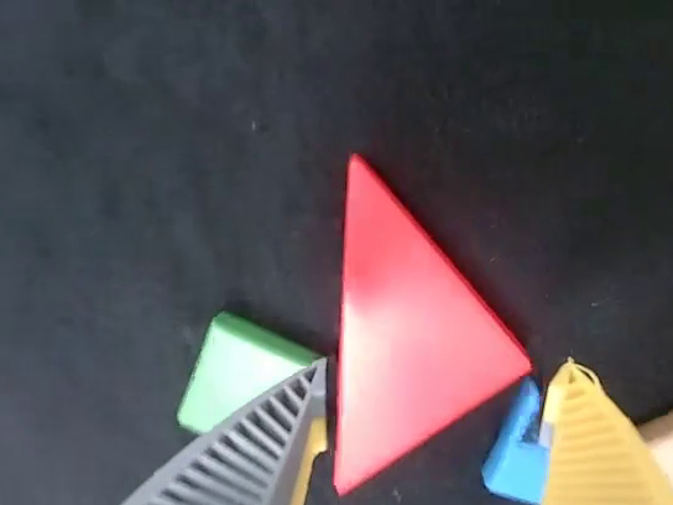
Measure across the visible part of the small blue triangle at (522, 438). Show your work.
Real size: about 3.4 cm
Endpoints: (508, 498), (536, 384)
Size in pixels = sqrt((536 - 508)^2 + (498 - 384)^2) = 117 px
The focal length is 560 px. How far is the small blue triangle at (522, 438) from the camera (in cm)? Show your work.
Depth = focal length * real size / size in pixels = 560 * 3.4 / 117 = 16.3 cm
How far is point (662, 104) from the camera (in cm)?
12.4
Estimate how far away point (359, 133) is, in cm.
13.1
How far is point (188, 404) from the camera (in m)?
0.156
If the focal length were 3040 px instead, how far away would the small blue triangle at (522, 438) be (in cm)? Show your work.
Depth = focal length * real size / size in pixels = 3040 * 3.4 / 117 = 88.3 cm
